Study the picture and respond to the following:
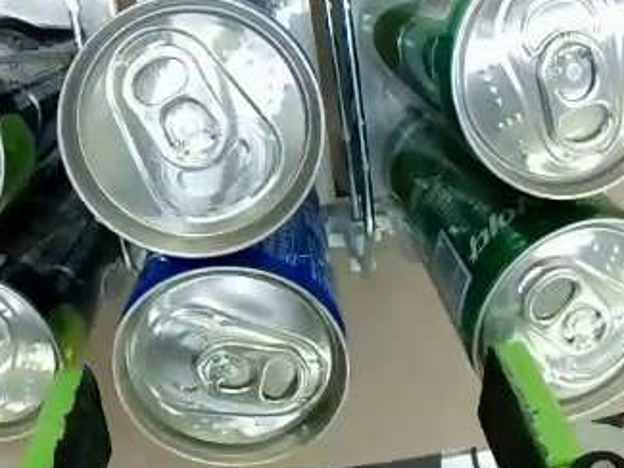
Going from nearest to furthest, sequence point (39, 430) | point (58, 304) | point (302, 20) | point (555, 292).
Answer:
point (39, 430)
point (555, 292)
point (58, 304)
point (302, 20)

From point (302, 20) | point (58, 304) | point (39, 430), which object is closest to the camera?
point (39, 430)

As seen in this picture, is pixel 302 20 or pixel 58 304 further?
pixel 302 20

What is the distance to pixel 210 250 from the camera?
13.7cm

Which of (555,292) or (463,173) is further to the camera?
(463,173)

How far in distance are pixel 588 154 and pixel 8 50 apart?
5.69 inches

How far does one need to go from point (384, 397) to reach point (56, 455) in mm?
222

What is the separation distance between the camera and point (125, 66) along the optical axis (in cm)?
12.5

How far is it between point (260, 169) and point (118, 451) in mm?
244

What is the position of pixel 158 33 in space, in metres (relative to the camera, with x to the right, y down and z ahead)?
(-0.028, -0.038, 0.124)

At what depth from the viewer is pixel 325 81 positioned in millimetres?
260

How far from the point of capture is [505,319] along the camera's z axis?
0.146m

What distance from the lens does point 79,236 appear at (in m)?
0.203

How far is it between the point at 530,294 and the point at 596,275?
1.6cm

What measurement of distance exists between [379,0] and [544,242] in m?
0.121

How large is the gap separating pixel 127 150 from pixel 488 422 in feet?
0.308

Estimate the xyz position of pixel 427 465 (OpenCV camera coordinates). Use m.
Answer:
(0.090, 0.176, 0.506)

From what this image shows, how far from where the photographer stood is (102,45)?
125 millimetres

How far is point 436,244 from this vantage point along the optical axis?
0.606 feet

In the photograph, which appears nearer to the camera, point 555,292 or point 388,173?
point 555,292

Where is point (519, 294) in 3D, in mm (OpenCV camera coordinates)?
(44, 13, 144)

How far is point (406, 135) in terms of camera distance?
0.811 feet

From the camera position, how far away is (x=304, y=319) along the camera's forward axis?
14.4 cm
